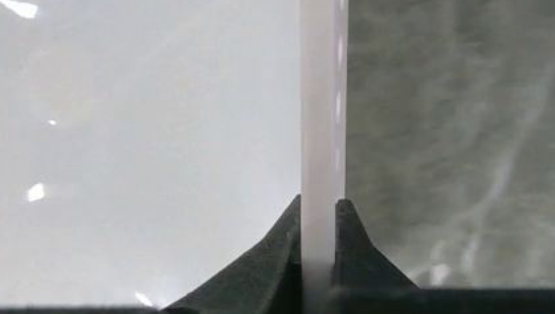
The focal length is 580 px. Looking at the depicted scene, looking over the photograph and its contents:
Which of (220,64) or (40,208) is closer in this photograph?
(220,64)

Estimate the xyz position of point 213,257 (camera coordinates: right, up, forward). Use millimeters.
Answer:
(-28, -46, 269)

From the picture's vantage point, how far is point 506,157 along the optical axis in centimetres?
25.8

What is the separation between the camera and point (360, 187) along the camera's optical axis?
27.2 cm

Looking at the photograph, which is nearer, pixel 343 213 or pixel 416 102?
pixel 343 213

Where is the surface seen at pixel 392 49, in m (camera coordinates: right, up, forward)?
(0.053, 0.050, 0.260)

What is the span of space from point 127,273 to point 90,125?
7.1cm

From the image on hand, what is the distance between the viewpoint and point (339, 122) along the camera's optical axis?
269mm

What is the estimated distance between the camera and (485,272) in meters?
0.268

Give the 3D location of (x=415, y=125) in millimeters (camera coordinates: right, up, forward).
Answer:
(65, 15, 263)

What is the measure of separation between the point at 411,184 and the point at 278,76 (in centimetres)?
8.1

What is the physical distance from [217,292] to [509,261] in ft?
0.714

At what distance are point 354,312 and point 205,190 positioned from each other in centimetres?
23.0

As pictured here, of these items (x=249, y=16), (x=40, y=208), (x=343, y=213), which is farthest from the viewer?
(x=40, y=208)

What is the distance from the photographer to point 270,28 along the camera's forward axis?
0.245 metres

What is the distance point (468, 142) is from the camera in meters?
0.260

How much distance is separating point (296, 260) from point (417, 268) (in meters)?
0.189

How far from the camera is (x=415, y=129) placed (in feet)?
0.864

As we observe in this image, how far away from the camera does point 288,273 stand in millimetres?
93

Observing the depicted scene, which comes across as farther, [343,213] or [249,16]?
[249,16]

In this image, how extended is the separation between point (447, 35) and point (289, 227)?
0.172 metres

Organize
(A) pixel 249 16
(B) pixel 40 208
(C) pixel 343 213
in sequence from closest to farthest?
(C) pixel 343 213 < (A) pixel 249 16 < (B) pixel 40 208

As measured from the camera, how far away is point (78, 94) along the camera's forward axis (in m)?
0.264
